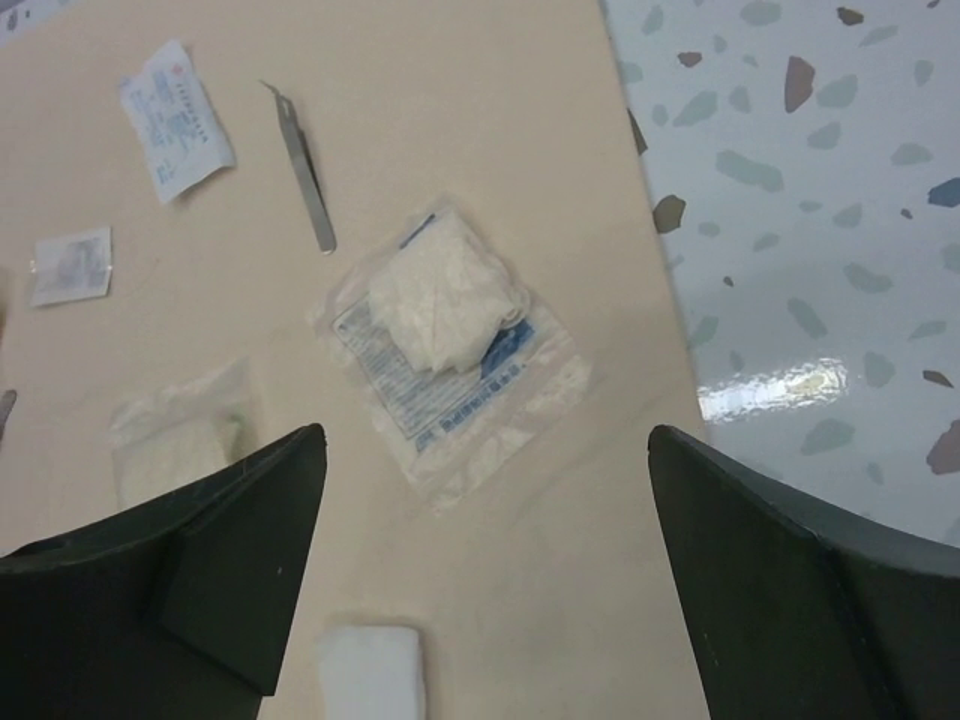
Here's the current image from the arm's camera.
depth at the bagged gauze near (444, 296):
11.1 in
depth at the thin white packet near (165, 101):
14.9 in
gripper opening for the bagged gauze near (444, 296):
2.5 in
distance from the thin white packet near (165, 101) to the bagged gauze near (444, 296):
10.0 in
